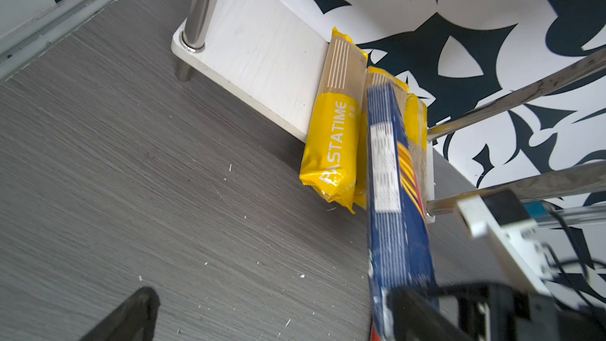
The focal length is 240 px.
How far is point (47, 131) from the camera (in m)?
0.254
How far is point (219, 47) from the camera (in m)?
0.312
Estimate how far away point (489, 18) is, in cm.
44.7
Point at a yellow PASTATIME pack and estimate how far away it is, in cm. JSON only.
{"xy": [329, 162], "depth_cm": 29.5}
